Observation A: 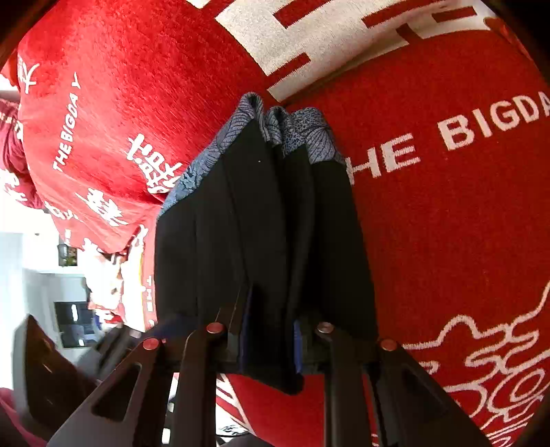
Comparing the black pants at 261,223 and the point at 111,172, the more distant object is the point at 111,172.
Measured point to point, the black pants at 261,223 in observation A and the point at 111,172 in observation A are 46 centimetres apart.
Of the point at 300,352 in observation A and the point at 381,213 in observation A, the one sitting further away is the point at 381,213 in observation A.
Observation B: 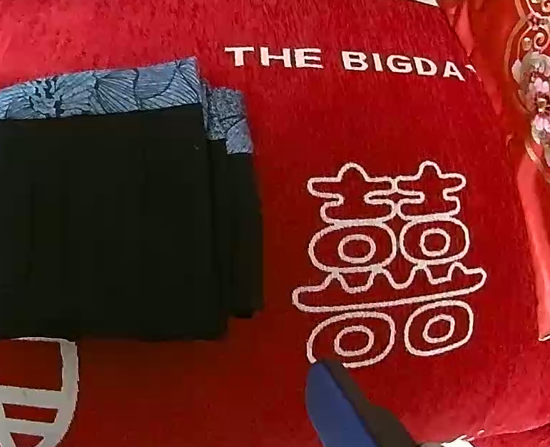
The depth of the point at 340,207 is 38 centimetres.
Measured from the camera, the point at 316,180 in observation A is 12 centimetres away.
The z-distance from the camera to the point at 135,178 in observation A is 40 centimetres.
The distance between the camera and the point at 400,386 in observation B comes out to 36 centimetres.
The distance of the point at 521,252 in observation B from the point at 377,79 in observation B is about 23 centimetres.
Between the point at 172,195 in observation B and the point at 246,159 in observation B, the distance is 6 centimetres.
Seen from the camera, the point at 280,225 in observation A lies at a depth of 12 centimetres.
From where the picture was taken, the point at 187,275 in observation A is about 18 centimetres away.
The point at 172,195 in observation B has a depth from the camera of 28 centimetres.
